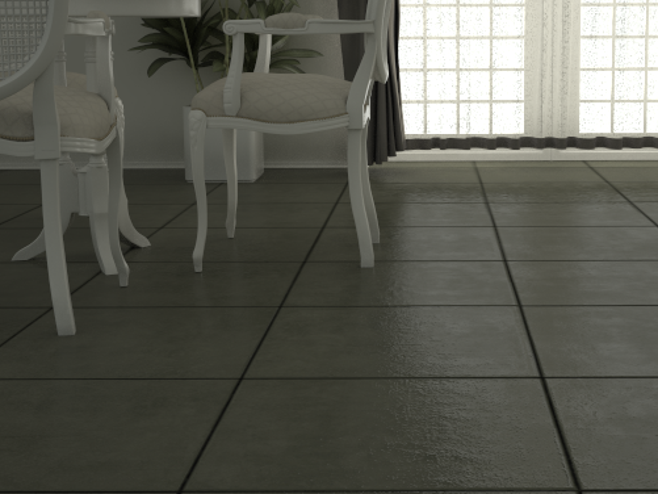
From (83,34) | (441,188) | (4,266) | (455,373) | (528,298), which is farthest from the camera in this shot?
(441,188)

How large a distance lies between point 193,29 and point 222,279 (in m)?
2.52

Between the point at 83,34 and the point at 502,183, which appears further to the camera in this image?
the point at 502,183

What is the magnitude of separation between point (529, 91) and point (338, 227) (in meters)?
2.06

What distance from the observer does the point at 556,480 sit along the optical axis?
5.98ft

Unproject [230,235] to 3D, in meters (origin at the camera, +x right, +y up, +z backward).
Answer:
(-0.33, 0.04, -3.99)

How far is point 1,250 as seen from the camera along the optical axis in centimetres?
387

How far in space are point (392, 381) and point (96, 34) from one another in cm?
111

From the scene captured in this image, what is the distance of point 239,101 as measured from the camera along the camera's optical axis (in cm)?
335

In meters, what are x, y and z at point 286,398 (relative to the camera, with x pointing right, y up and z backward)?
(-0.08, -0.29, -2.27)

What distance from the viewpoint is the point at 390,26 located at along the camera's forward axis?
5.51 meters

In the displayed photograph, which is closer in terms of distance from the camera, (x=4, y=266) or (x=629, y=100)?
(x=4, y=266)

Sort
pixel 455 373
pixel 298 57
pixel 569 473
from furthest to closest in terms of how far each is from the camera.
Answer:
pixel 298 57, pixel 455 373, pixel 569 473

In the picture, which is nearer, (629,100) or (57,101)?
(57,101)

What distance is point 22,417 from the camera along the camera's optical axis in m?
2.21

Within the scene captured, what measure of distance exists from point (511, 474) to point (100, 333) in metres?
1.26

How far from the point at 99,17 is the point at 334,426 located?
127 centimetres

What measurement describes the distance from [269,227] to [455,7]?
2.09 meters

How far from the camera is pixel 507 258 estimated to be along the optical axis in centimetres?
356

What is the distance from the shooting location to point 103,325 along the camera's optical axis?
9.41 feet

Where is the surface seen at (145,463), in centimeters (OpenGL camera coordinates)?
(-30, -35, -196)

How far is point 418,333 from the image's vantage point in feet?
8.92

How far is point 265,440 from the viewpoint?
204cm
